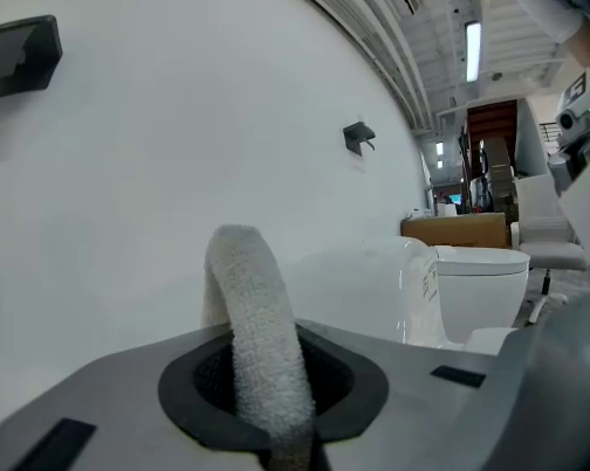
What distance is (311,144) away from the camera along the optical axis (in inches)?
23.65

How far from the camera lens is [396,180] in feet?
4.837

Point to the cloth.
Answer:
(248, 286)

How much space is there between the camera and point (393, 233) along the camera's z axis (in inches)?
50.56

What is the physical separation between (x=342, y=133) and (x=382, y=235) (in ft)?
2.099

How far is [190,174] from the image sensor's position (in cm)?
31.2

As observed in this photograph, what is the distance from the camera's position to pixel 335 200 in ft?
2.209

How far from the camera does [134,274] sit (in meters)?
0.227

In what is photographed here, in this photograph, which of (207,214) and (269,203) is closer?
(207,214)

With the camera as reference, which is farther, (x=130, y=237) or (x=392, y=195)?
(x=392, y=195)

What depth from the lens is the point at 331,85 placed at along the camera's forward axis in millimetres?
791

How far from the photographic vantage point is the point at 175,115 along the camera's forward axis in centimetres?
28.1

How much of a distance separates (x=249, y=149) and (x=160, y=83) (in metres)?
0.273

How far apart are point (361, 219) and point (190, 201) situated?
73.9cm

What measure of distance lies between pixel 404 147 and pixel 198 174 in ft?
8.896

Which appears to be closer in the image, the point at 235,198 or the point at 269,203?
the point at 235,198

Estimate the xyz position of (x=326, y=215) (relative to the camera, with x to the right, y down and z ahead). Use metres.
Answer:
(0.110, -0.070, 0.624)

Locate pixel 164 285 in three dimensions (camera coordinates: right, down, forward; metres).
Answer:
(-0.234, 0.094, 0.260)
